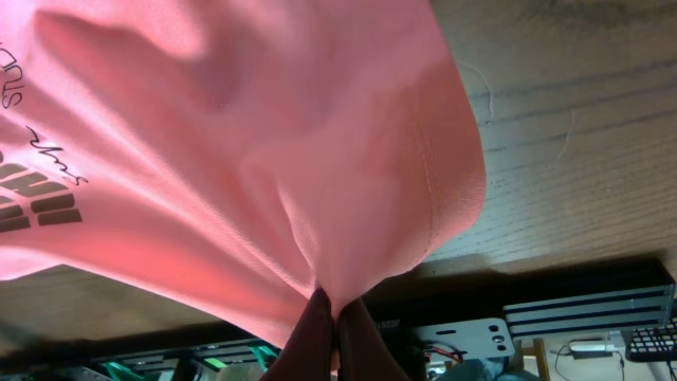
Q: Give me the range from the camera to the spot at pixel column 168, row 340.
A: 15.5 inches
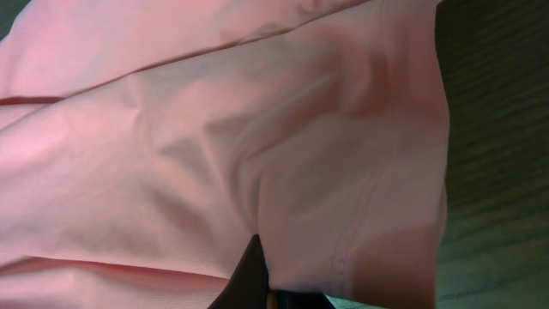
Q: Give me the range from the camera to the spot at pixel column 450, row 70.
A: 5.4 inches
